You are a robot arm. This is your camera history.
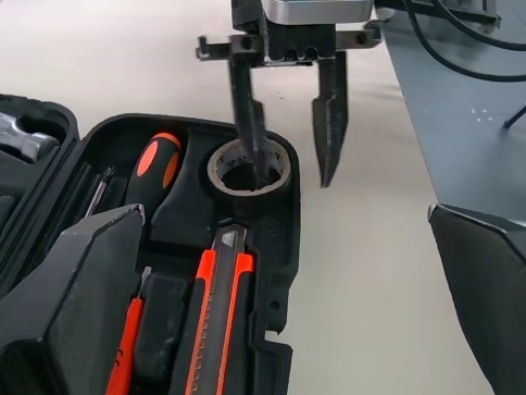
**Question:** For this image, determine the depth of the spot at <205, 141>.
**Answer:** 10.8 in

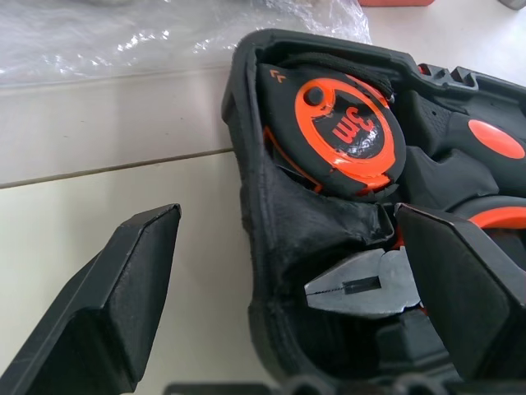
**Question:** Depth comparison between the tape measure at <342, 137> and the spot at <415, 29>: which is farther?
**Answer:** The spot at <415, 29>

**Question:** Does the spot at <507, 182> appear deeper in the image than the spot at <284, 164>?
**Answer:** Yep

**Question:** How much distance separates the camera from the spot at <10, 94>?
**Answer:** 4.2 in

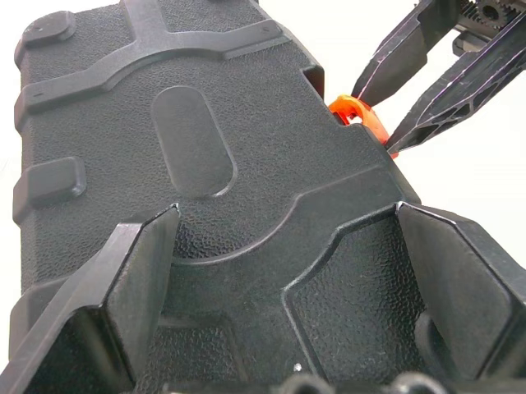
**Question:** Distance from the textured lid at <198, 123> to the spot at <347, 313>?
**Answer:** 3.6 in

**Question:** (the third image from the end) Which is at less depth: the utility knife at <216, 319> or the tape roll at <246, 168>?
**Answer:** The utility knife

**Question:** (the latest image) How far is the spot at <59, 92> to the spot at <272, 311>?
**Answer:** 5.3 in

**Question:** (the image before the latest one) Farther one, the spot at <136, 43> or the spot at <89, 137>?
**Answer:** The spot at <136, 43>

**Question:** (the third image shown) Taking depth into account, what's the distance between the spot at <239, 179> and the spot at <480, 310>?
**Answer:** 3.2 in

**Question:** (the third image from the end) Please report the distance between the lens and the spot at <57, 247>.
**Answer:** 2.9 in

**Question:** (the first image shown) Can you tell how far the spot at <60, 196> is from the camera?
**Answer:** 9.2 in

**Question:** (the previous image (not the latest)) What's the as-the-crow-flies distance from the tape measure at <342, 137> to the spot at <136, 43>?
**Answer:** 3.7 in

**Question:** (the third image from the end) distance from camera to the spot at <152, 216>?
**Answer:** 9.5 in

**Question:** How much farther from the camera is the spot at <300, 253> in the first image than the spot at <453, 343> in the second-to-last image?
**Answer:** 6.9 in

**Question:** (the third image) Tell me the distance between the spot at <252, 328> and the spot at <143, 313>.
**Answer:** 1.2 in

